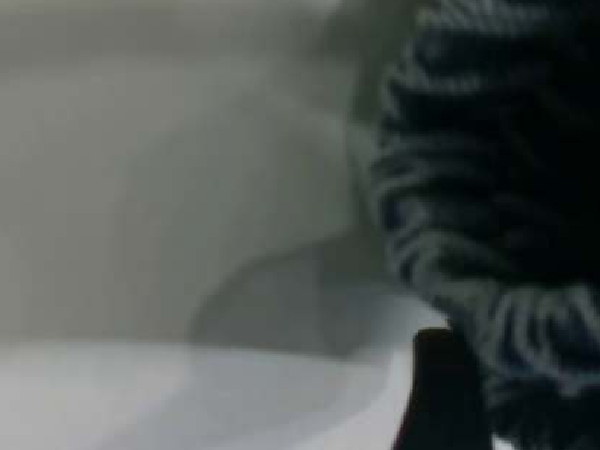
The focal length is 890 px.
Along the camera's viewing axis, pixel <491, 187> is 12.8cm out.
The depth at the ruffled waistband at <558, 193> is 13.0cm.
From the viewpoint of this photo, pixel <548, 257> is 12.7cm away.
